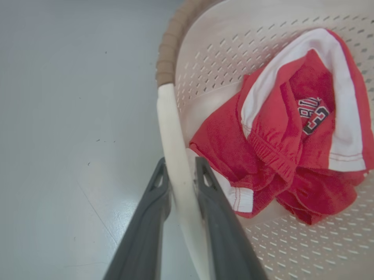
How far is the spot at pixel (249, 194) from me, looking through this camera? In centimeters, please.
19.6 centimeters
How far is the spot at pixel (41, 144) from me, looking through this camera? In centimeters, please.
24.2 centimeters
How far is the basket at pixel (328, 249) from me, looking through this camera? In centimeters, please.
18.3 centimeters
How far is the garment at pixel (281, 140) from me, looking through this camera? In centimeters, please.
18.0 centimeters
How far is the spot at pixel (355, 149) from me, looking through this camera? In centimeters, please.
17.8 centimeters
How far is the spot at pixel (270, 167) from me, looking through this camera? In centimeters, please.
18.6 centimeters
